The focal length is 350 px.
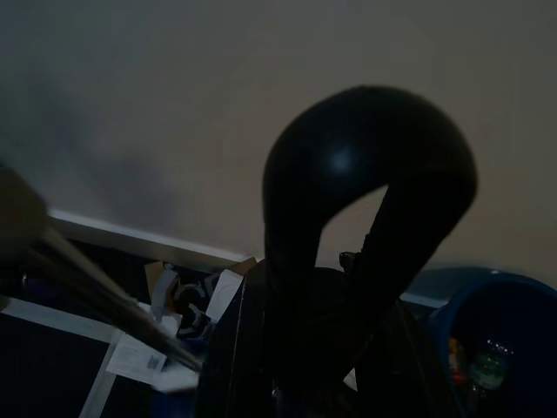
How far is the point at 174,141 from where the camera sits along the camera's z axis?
42.2 centimetres

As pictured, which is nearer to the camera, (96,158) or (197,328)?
(96,158)

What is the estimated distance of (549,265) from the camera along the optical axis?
0.485m

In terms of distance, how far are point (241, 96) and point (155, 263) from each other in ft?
1.410

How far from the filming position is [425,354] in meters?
0.068

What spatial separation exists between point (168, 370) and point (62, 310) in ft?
0.699

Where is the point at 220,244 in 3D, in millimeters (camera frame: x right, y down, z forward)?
(-100, 69, 617)

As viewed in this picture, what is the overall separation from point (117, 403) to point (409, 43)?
64.4 cm

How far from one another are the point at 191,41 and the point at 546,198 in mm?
407

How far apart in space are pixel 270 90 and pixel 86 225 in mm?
467

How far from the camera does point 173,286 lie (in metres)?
0.649

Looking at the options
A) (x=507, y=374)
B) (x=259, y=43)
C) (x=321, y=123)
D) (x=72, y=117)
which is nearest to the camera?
(x=321, y=123)

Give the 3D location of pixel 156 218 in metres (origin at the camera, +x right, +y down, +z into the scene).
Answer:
(-0.201, 0.022, 0.583)

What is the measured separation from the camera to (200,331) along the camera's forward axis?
62.6cm

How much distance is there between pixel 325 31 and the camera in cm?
28.9

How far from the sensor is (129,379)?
1.912ft

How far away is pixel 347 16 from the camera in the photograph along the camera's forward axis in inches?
10.89

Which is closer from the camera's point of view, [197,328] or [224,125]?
[224,125]

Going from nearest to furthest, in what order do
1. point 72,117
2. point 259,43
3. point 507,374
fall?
1. point 259,43
2. point 72,117
3. point 507,374

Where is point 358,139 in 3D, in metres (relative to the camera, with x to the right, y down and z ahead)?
(0.011, -0.009, 0.048)

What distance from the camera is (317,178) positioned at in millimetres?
49

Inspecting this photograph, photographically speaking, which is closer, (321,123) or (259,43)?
(321,123)

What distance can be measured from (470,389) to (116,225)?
676 mm
